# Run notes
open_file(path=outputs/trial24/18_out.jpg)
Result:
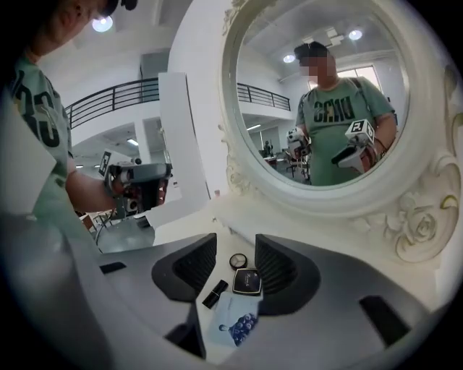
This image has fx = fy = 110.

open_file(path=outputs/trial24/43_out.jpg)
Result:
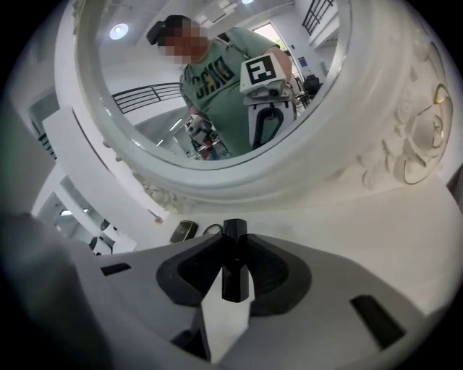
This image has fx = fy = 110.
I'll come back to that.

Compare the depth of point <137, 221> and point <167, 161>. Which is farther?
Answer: Point <137, 221>.
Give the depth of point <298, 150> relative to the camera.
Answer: Roughly 8.6 centimeters.
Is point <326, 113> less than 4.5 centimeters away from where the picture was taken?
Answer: No.
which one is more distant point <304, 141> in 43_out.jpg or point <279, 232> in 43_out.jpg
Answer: Point <279, 232> in 43_out.jpg.
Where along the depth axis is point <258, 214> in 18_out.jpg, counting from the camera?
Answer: Roughly 33.5 centimeters.
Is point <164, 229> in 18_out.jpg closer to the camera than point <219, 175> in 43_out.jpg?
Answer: No.
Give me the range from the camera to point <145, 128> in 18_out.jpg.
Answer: Roughly 230.7 centimeters.
